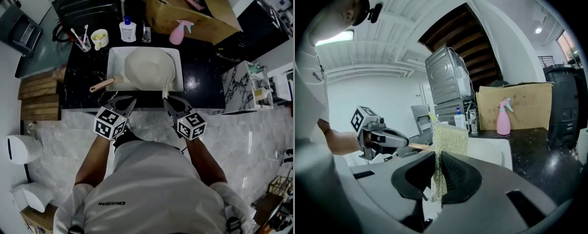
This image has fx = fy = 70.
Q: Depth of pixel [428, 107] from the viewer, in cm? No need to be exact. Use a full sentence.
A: The estimated depth of pixel [428, 107] from the camera is 284 cm.
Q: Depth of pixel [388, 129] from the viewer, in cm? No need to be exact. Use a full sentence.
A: The estimated depth of pixel [388, 129] from the camera is 20 cm.
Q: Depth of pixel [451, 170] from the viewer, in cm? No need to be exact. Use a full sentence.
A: The estimated depth of pixel [451, 170] from the camera is 8 cm.
